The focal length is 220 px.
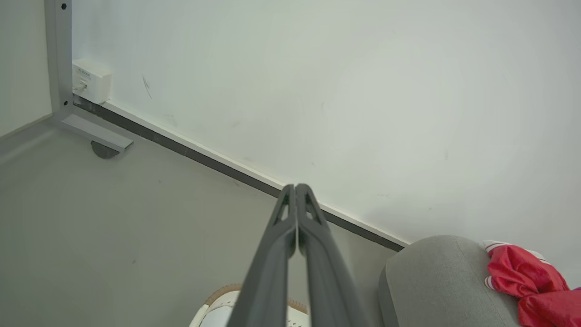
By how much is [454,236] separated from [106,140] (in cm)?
93.7

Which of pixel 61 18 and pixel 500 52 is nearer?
pixel 61 18

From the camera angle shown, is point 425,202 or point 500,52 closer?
point 500,52

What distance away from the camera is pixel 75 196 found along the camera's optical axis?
0.483 metres

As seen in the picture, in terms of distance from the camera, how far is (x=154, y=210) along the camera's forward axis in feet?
1.834

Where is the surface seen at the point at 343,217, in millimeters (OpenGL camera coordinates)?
(199, -169, -840)

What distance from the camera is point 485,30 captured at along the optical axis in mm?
485

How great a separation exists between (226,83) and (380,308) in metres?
0.783

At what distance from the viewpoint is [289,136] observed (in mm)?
677

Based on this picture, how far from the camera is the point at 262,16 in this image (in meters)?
0.504

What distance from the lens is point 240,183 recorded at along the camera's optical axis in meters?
0.783

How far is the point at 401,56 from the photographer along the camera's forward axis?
1.748 ft

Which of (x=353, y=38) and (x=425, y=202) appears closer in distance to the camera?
(x=353, y=38)

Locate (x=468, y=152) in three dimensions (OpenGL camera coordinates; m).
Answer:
(0.546, 0.065, -0.663)

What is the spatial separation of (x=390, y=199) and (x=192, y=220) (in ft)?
2.157

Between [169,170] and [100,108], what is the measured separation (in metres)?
0.276

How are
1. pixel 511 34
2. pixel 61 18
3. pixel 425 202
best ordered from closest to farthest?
pixel 61 18, pixel 511 34, pixel 425 202

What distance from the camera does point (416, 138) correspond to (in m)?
0.652

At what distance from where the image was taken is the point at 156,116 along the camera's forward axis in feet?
2.182

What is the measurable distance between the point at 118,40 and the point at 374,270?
105.9cm

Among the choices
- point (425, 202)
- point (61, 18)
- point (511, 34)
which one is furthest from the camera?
point (425, 202)

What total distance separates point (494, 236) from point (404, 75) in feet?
2.597

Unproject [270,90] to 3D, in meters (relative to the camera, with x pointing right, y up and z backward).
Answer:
(-0.055, 0.228, -0.601)
